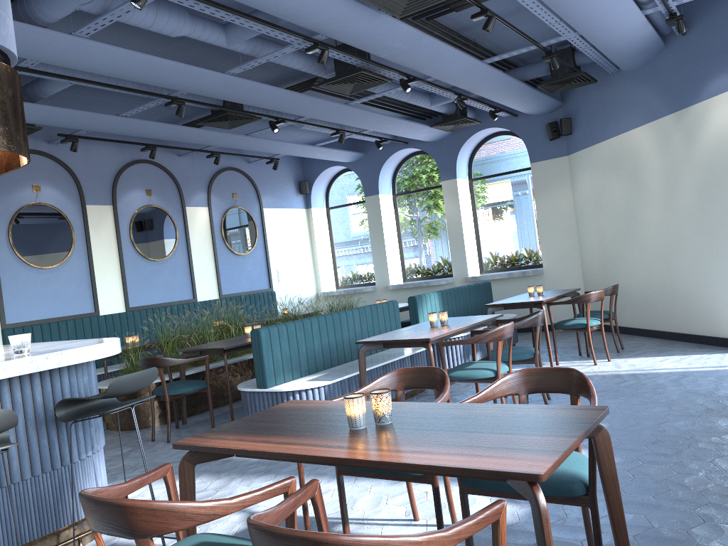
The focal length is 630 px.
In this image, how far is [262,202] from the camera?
11.6m

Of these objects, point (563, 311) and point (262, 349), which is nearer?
point (262, 349)

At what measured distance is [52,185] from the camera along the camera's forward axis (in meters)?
8.30

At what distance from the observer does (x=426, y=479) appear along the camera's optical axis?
2.73 metres

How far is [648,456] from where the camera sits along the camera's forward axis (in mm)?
3793

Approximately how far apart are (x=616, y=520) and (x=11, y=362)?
2.72m

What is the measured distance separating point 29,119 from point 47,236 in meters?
1.85

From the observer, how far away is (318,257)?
12.6 meters

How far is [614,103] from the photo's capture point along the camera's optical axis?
27.4ft

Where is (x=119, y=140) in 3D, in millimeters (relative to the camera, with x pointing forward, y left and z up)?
(8561, 3326, 1800)

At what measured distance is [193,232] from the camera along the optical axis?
10152 millimetres

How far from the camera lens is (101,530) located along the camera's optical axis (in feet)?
5.77

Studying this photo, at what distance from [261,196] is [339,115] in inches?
143

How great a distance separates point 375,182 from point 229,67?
15.1 ft

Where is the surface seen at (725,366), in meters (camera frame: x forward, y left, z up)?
(5.95, -3.41, -0.88)

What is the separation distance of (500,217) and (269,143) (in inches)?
162

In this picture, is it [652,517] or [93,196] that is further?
[93,196]

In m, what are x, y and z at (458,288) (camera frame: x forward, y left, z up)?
(8.26, -1.24, -0.20)

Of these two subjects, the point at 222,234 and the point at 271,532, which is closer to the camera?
the point at 271,532

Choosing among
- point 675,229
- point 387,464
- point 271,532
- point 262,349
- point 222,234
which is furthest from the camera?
point 222,234

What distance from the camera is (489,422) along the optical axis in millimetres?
2132

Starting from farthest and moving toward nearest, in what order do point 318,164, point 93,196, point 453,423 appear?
point 318,164 > point 93,196 > point 453,423

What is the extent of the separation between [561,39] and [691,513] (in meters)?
5.20
